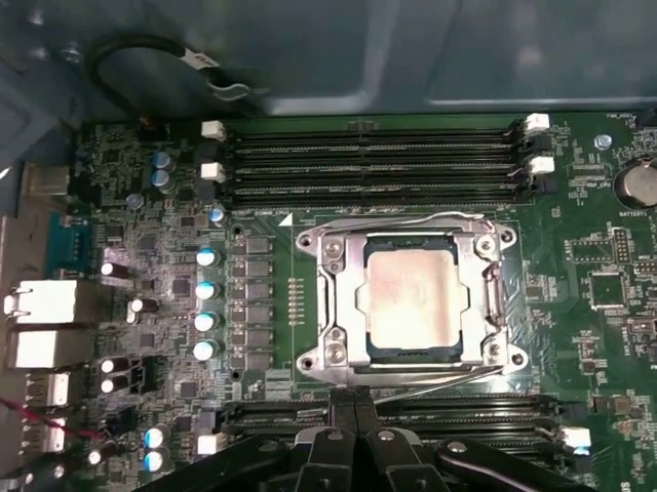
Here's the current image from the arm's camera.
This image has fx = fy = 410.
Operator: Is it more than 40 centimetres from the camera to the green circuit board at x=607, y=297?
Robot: No.
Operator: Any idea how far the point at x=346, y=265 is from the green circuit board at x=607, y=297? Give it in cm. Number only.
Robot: 12.2
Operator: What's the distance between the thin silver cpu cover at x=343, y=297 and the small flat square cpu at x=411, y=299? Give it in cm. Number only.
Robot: 3.0
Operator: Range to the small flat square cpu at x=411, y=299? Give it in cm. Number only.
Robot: 17.8
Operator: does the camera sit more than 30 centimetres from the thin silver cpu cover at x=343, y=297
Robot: No.
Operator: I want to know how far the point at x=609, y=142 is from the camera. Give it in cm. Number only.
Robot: 19.6
